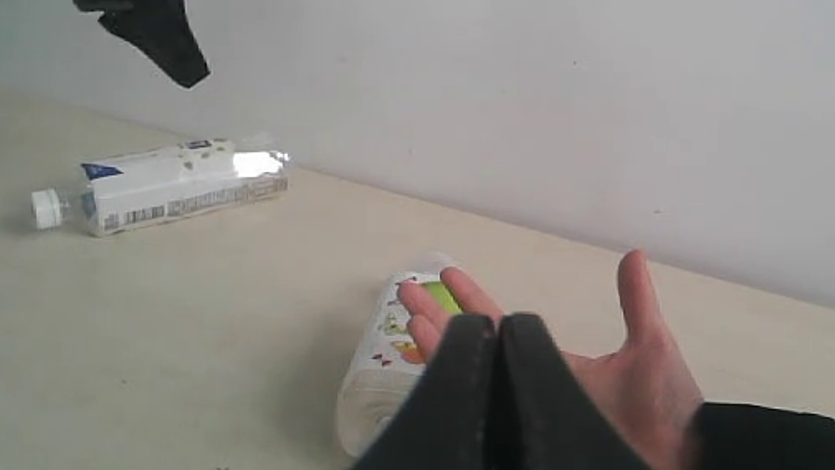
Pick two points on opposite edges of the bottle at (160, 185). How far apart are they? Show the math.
Actual size: about 6.1 cm
Edge pixels: (153, 151), (168, 221)
Size in the image = sqrt((168 - 153)^2 + (221 - 151)^2) = 72 px
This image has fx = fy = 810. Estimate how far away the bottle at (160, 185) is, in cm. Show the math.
Depth = focal length * actual size / size in the image = 810 * 6.1 / 72 = 68.6 cm
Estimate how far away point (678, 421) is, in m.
0.329
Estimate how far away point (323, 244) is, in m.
0.694
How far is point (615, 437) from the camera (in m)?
0.083
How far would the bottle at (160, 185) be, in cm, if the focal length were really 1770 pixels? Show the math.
Depth = focal length * actual size / size in the image = 1770 * 6.1 / 72 = 150.0 cm
